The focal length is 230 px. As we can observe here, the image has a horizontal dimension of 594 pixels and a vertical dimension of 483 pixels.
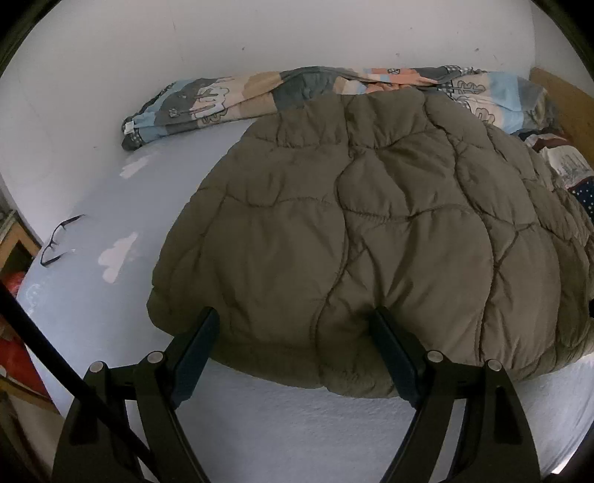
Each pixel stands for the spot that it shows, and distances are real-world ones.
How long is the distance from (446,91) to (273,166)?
0.726m

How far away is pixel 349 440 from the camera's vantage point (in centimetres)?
12.2

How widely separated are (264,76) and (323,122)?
2.120 ft

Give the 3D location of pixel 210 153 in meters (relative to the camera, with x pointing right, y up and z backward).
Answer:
(-0.196, 0.223, -0.475)

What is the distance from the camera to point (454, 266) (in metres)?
0.102

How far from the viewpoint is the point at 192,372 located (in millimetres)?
75

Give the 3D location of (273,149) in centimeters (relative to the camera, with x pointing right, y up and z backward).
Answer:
(-2.1, 10.1, -21.6)

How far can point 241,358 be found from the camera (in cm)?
12.4

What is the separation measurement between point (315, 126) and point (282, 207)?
120 millimetres

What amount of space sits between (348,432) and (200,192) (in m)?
0.231

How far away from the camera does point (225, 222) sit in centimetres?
15.5

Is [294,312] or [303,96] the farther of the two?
[303,96]

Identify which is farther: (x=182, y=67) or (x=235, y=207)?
(x=182, y=67)

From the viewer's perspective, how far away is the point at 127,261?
0.275 metres

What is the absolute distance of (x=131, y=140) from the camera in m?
0.637

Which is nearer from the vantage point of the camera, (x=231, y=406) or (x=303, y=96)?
(x=231, y=406)

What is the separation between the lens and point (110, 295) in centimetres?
23.7

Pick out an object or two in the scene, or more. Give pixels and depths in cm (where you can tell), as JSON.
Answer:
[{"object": "patchwork blanket", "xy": [230, 100], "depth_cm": 57.9}, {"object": "light blue bed sheet", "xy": [290, 415], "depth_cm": 14.1}, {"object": "white wall", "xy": [259, 33]}]
